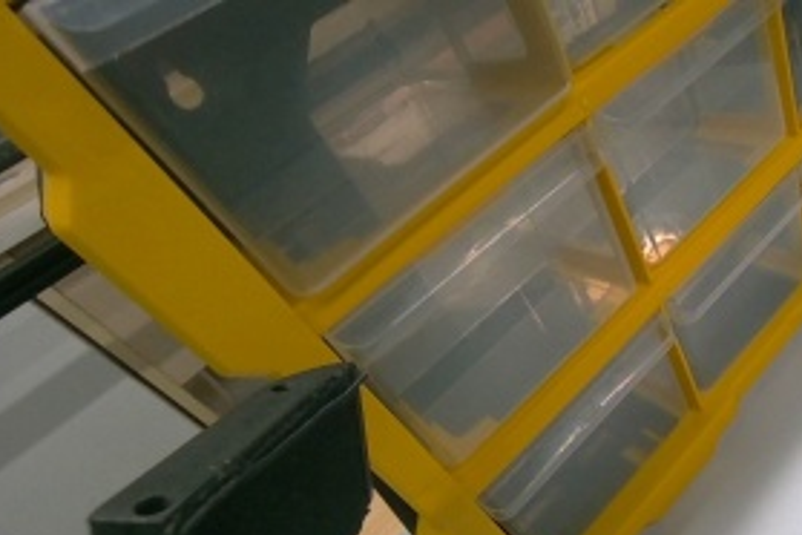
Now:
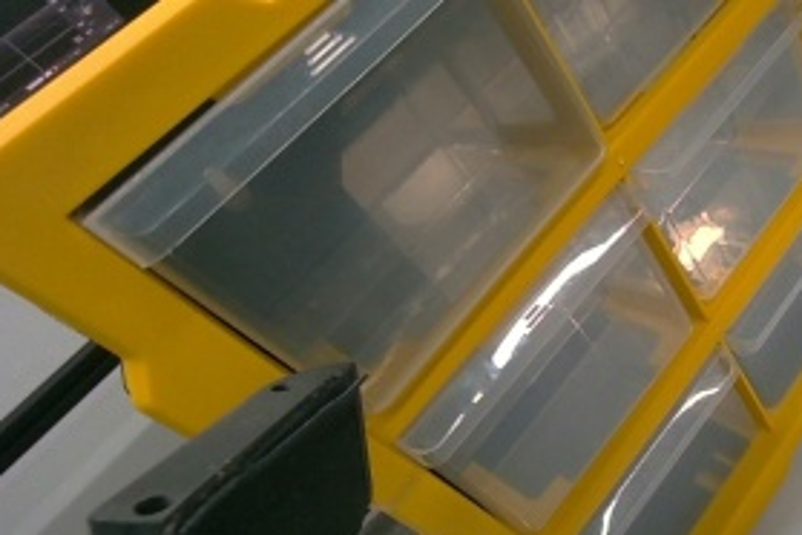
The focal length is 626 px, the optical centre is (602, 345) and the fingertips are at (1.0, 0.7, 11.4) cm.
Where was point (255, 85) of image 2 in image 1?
out of view
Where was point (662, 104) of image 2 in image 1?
[630, 60]
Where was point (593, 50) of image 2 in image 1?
[576, 19]
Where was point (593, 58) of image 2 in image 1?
[573, 21]
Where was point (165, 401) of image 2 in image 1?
[84, 228]
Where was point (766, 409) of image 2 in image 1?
[698, 389]
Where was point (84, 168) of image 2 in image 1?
out of view
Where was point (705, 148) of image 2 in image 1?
[667, 115]
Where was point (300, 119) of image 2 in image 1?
out of view
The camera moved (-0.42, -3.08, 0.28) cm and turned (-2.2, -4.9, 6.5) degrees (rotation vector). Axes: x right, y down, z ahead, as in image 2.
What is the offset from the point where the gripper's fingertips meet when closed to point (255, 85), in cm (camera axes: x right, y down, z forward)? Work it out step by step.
Match in image 1: out of view, so can't triangulate
Depth by eye ≈ 13.0 cm
Right of the camera = (x - centre x) * depth / focal length = (255 - 602) * 13.0 / 626 = -7.2 cm
Down from the camera = (y - centre y) * depth / focal length = (85 - 345) * 13.0 / 626 = -5.4 cm
From the fingertips = (right, down, depth) - fingertips = (-7.2, -5.4, 13.0) - (1.0, 0.7, 11.4) = (-8.2, -6.1, 1.6) cm
Would the fingertips close on that exact spot? no
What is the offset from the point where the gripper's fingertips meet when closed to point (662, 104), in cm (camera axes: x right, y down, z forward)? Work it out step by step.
Match in image 1: (630, 60)
Lens distortion: small
Corrected for the turn = (630, 60) rotated by (2.2, 4.9, -6.5) degrees = (650, 24)
Parallax in y = 24 - 104 = -80 px
Pixels from centre = 24 - 345 = -321 px
Depth = (focal length * move down - pixels from centre * move ahead) / parallax = (626 * (-3.08) - (-321) * 0.28) / (-80) = (-1928.08 - (-89.88)) / (-80) = -1838.2 / (-80) = 23.0 cm
Right of the camera = (x - centre x) * depth / focal length = (662 - 602) * 23.0 / 626 = 2.2 cm
Down from the camera = (y - centre y) * depth / focal length = (104 - 345) * 23.0 / 626 = -8.9 cm
From the fingertips = (right, down, depth) - fingertips = (2.2, -8.9, 23.0) - (1.0, 0.7, 11.4) = (1.2, -9.6, 11.6) cm
Would the fingertips close on that exact spot? no
